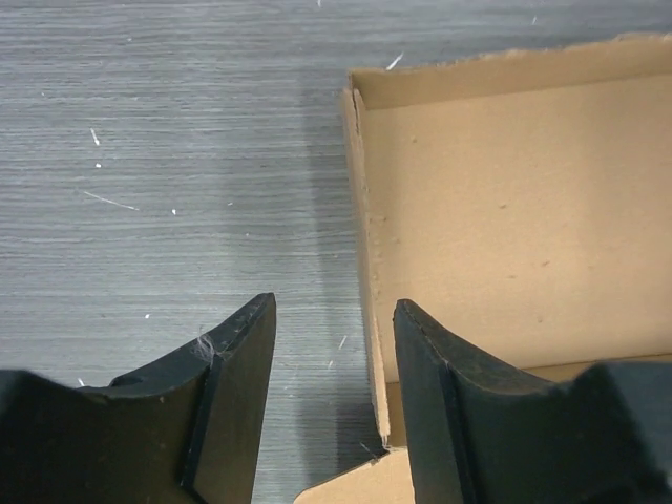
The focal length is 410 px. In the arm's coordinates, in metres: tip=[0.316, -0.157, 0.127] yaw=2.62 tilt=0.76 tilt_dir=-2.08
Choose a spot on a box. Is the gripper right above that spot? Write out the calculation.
Box: at (511, 172)
Where the gripper would land: (334, 257)
Gap right in the picture ≈ 0.109 m
Gap up in the picture ≈ 0.056 m
Picture right, in the arm's axes = (cos(yaw), sin(yaw)) = (cos(2.62), sin(2.62)) = (-0.867, 0.498)
Picture up, in the arm's axes = (-sin(yaw), cos(yaw)) = (-0.498, -0.867)
Move = gap right × picture right + gap up × picture up = 0.109 × (-0.867, 0.498) + 0.056 × (-0.498, -0.867) = (-0.122, 0.006) m
New position = tip + move = (0.316, -0.157) + (-0.122, 0.006) = (0.194, -0.151) m
Distance to move = √((-0.122)² + 0.006²) = 0.122 m
Lined up (within 0.02 m)? 0.122 ≥ 0.02, so no
